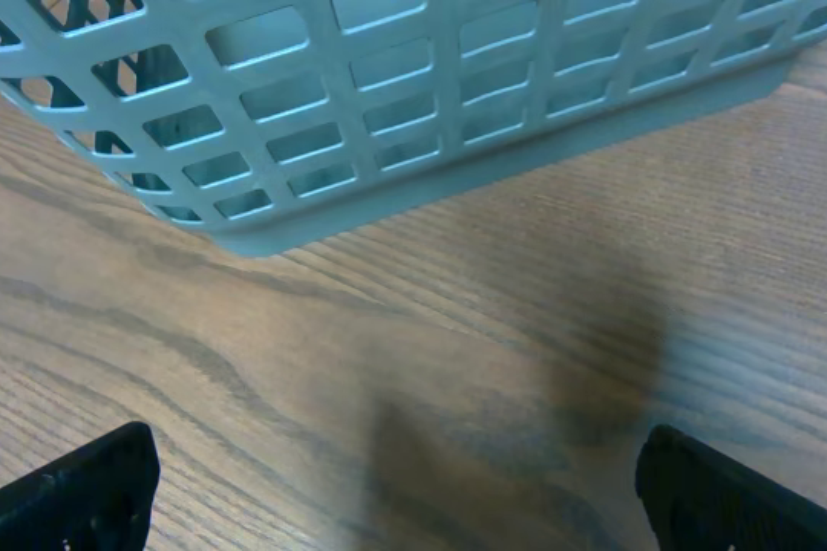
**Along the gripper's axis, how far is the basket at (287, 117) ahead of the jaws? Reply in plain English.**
Roughly 97 millimetres.

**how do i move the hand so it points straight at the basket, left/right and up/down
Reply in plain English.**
Shift it 34 millimetres left and 48 millimetres up.

